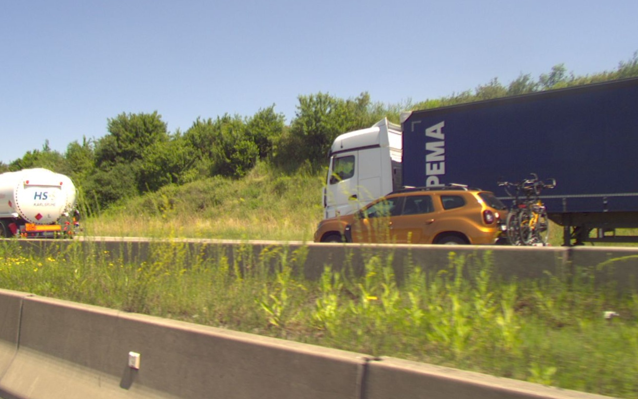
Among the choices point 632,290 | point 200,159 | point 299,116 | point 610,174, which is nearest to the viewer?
point 632,290

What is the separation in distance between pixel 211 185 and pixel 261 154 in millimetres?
4797

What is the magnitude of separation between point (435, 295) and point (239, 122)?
41.1 meters

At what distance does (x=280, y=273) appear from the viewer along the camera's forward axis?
14.6 ft

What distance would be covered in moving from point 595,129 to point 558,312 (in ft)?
36.6

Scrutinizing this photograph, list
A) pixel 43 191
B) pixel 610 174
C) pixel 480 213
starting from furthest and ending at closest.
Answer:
pixel 43 191 → pixel 610 174 → pixel 480 213

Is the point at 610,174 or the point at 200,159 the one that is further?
the point at 200,159

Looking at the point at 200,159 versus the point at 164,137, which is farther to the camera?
the point at 164,137

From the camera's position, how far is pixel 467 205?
10.5 meters

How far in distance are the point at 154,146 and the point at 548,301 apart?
160 ft

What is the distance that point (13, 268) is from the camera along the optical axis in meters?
6.66

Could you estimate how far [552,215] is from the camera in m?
9.77

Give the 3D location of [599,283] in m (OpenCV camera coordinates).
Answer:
(1.68, 0.50, 3.40)

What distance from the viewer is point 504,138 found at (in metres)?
13.8

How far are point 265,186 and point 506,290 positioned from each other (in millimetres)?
33278

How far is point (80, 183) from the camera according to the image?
5091 mm

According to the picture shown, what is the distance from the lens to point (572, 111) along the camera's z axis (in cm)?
1300

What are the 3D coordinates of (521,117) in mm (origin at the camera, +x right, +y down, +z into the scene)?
(4862, -1941, 13594)

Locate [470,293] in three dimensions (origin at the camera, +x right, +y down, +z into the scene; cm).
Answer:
(104, 64, 379)

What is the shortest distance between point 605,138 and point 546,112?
1.39 m

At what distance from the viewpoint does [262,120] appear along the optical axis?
1682 inches

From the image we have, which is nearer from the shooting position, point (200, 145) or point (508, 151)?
point (508, 151)

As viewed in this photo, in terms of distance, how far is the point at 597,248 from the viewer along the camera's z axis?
11.6 ft
